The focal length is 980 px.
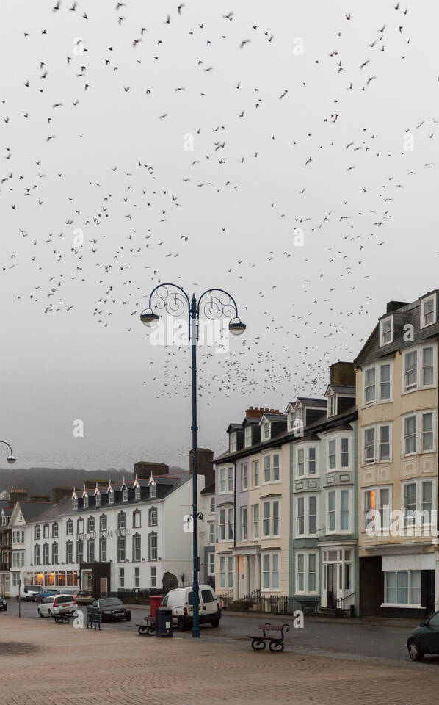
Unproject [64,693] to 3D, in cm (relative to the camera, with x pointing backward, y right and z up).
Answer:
(-1753, -278, -615)

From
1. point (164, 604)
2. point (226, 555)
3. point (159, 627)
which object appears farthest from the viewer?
point (226, 555)

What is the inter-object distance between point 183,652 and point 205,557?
5075 centimetres

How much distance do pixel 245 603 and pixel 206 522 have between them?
63.4 feet

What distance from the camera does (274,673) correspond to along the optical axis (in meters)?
20.8

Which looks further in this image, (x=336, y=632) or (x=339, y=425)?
(x=339, y=425)

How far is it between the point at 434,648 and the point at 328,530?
28759 mm

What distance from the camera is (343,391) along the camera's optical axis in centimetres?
5452

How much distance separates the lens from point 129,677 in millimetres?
20285

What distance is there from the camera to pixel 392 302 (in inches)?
1982

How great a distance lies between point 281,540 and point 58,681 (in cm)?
3916

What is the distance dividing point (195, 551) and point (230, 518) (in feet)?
106

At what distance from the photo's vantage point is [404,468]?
46.0 meters

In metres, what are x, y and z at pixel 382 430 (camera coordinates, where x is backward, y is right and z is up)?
(-48.02, 7.92, -3.82)

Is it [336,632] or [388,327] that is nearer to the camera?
[336,632]

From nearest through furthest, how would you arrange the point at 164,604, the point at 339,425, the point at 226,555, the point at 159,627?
the point at 159,627
the point at 164,604
the point at 339,425
the point at 226,555

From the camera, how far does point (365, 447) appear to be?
49084mm

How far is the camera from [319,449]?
55.0 metres

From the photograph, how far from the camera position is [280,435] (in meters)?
59.8

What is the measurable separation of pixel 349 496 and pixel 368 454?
10.8 feet

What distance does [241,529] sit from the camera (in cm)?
6421

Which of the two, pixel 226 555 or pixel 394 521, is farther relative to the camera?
pixel 226 555

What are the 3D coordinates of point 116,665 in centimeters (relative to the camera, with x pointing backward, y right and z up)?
(-2318, -245, -745)
